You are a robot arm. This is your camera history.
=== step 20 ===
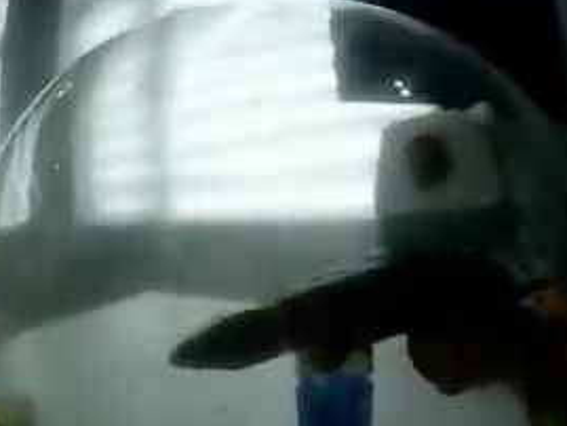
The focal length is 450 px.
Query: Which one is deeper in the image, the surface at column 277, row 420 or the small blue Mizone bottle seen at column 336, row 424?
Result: The surface at column 277, row 420.
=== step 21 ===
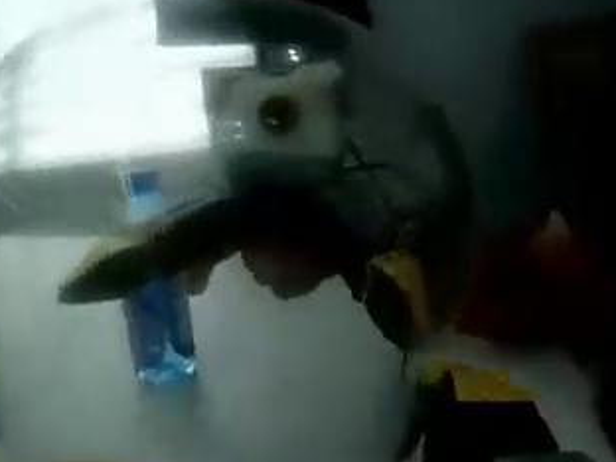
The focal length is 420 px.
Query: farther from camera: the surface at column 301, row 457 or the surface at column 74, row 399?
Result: The surface at column 74, row 399.
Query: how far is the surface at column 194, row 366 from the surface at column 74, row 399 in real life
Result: 13.9 centimetres.
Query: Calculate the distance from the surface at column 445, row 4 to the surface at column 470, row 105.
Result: 31.3 centimetres.
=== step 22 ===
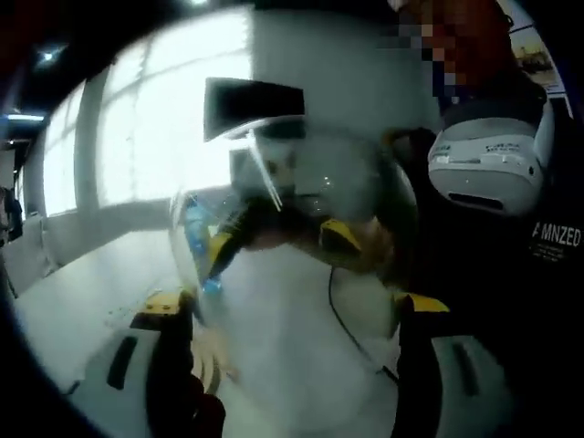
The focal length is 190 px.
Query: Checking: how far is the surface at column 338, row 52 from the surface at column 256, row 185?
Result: 152.7 centimetres.
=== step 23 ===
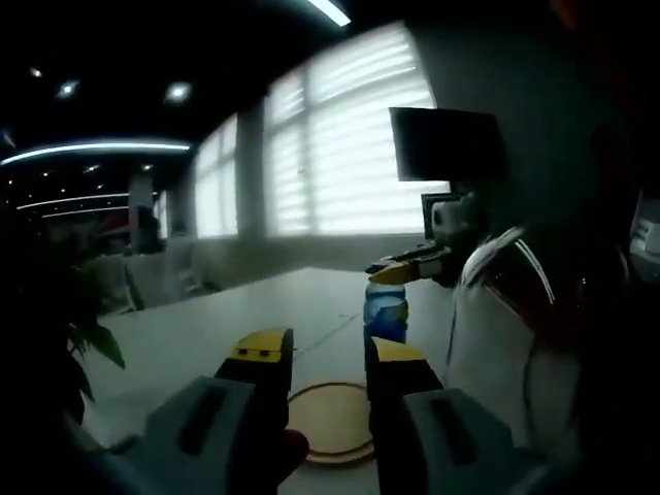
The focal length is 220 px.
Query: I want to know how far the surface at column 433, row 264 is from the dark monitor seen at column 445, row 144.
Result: 85.3 centimetres.
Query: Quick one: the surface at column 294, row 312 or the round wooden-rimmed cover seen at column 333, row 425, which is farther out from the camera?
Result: The surface at column 294, row 312.
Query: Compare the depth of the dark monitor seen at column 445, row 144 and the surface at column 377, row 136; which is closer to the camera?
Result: The dark monitor seen at column 445, row 144.
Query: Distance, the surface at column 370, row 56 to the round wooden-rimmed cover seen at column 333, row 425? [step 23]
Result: 204.6 centimetres.
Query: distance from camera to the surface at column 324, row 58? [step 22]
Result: 107.5 centimetres.
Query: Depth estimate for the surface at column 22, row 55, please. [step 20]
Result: 204.9 centimetres.
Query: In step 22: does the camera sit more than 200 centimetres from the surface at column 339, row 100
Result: No.
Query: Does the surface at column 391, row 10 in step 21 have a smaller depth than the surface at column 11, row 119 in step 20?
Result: Yes.
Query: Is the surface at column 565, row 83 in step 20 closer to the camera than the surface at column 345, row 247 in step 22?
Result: No.
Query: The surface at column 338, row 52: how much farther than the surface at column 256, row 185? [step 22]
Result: 85.5 centimetres.
